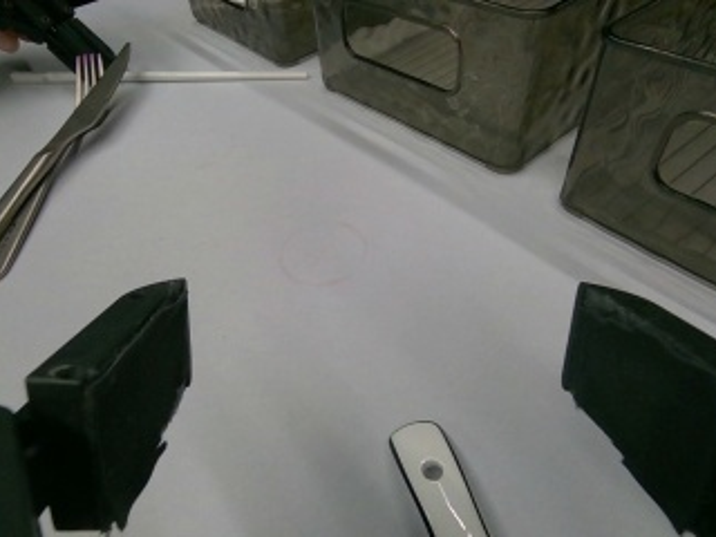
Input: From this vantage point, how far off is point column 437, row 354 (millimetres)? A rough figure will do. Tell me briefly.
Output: Somewhere near 179 millimeters.
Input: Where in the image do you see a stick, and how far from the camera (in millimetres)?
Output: column 189, row 74, 346 millimeters
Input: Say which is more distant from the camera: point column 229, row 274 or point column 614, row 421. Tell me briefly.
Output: point column 229, row 274
